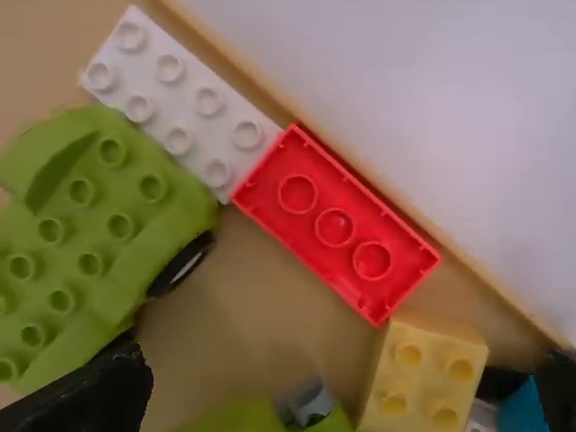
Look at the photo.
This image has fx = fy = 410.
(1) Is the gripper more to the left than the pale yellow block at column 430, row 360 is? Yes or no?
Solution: Yes
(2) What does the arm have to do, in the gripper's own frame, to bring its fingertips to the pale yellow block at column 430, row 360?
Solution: Right 2.8 centimeters, then down 2.3 centimeters, then forward 2.5 centimeters
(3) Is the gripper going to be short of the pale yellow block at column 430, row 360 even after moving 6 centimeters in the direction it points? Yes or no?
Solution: No
